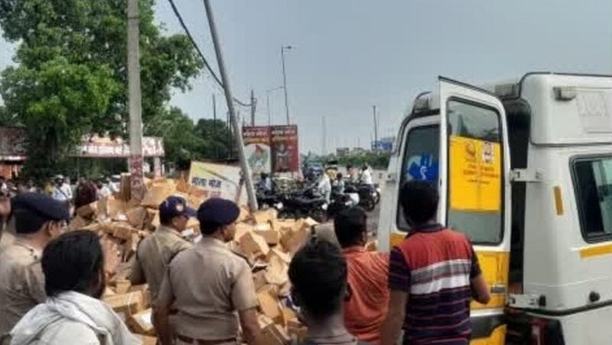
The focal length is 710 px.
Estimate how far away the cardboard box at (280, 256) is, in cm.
787.5
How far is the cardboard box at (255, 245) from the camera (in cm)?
809.4
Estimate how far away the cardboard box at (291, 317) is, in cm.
618.4
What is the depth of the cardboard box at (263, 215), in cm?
1011.7
